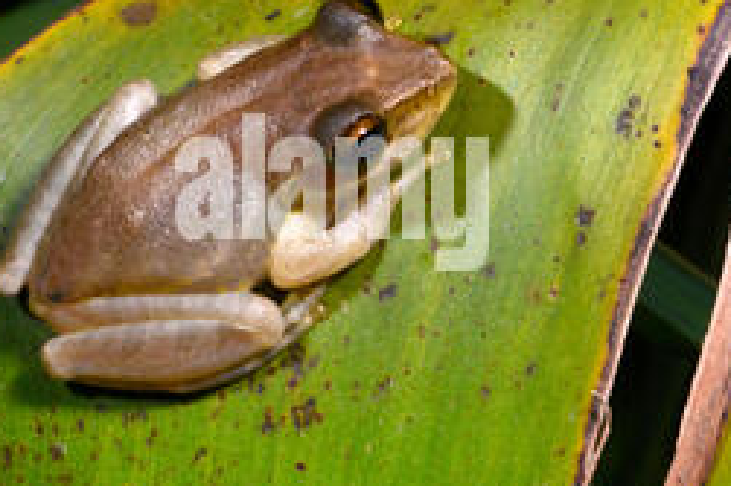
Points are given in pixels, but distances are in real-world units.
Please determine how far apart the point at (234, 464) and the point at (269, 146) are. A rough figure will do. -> approximately 25mm
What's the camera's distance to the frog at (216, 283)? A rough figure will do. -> approximately 107mm
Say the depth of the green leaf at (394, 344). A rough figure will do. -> approximately 90mm
